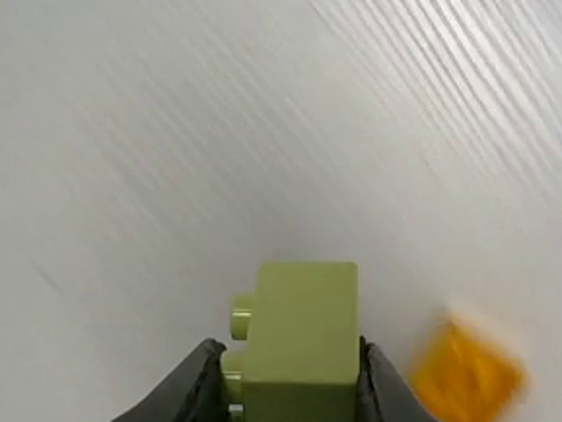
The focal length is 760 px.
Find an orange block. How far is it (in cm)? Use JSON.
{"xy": [465, 380], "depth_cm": 25.0}
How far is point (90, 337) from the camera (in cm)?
27.9
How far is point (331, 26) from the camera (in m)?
0.251
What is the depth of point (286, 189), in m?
0.263
